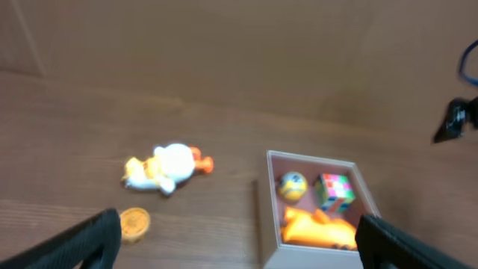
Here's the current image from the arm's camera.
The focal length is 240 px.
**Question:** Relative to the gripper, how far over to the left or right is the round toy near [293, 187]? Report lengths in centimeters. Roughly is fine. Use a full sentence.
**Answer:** Measured left/right from the fingertips, the round toy near [293, 187] sits 11cm to the right.

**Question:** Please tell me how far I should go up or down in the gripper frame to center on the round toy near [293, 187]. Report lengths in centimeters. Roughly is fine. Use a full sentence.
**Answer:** For the arm to point straight at the round toy near [293, 187], its up/down shift in the gripper frame is 24cm down.

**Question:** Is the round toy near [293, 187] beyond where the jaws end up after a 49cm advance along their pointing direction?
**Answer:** no

